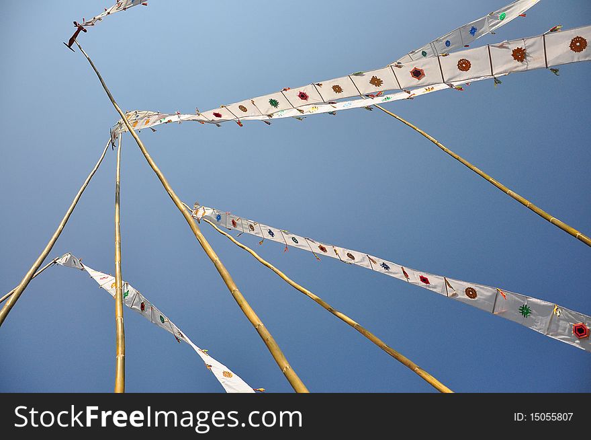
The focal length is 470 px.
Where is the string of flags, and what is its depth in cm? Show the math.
Location: (389, 79)
Edge pixels: (114, 133), (587, 42)
Span in the image = sqrt((587 - 114)^2 + (133 - 42)^2) = 482 px
Physical span ≈ 499.9 cm
Depth = focal length * physical span / span in the image = 470 * 499.9 / 482 = 487.5 cm
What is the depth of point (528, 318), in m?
5.48
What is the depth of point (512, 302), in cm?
557.7
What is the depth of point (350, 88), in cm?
525.1
